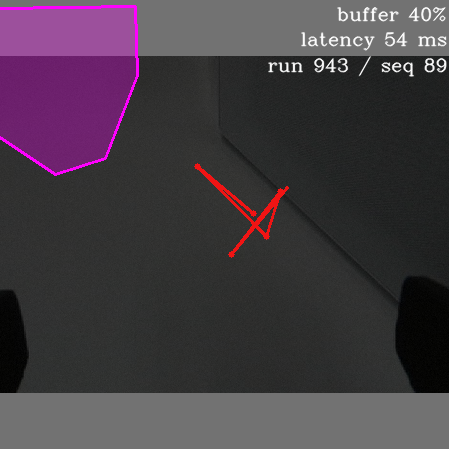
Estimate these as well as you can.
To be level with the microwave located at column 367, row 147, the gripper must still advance 24.2 centimeters.
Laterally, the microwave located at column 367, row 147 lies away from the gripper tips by 11.9 centimeters to the right.
